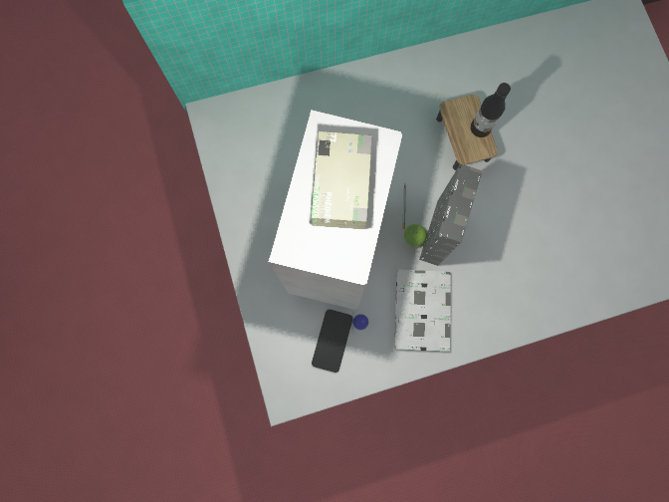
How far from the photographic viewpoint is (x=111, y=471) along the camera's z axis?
234.7 cm

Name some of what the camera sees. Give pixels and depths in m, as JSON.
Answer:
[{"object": "book", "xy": [422, 310], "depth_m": 1.536}, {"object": "bottle", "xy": [490, 112], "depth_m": 1.438}, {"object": "phone", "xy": [332, 341], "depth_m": 1.528}, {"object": "box", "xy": [341, 180], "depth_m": 1.077}]

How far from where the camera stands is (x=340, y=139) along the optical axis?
1.09m

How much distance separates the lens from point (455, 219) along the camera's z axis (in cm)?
129.5

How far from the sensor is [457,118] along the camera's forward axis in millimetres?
1593

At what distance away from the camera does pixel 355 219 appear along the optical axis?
106.1 cm

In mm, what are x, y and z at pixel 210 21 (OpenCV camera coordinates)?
(-293, -544, 1353)

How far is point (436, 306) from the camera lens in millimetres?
1538

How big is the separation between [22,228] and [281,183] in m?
1.54

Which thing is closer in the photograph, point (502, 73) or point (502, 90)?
point (502, 90)

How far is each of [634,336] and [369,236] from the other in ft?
6.19

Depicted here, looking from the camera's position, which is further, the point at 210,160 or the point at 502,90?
the point at 210,160

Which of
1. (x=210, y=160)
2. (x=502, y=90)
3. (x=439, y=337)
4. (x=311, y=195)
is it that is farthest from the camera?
(x=210, y=160)

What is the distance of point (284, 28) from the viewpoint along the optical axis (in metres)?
1.46

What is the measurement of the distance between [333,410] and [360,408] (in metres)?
0.12

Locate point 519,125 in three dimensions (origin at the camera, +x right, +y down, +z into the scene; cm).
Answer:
(55.4, -37.8, 166.7)

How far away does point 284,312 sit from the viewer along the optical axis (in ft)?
5.09

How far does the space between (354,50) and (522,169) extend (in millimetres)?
604
